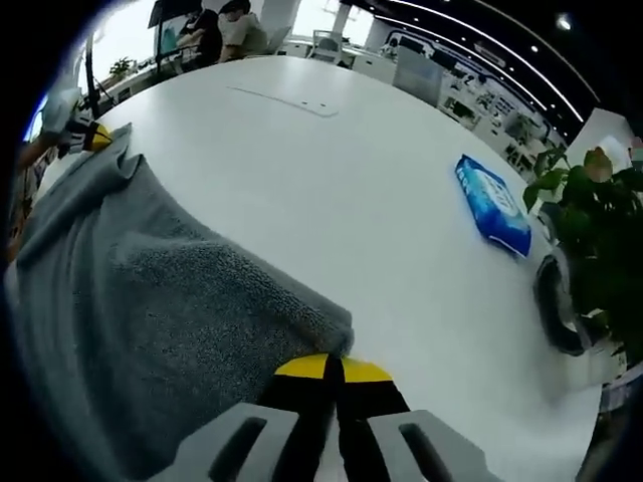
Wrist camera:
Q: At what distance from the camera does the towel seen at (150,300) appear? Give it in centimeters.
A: roughly 10.2 centimeters
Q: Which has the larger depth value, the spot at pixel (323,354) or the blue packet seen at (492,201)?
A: the blue packet seen at (492,201)
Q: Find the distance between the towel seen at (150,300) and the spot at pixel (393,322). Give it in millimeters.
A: roughly 171 millimeters
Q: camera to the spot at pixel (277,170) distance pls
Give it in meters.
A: roughly 0.195 meters
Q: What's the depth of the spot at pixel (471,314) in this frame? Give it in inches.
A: roughly 6.3 inches
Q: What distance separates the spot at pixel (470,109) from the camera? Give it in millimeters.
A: roughly 1577 millimeters
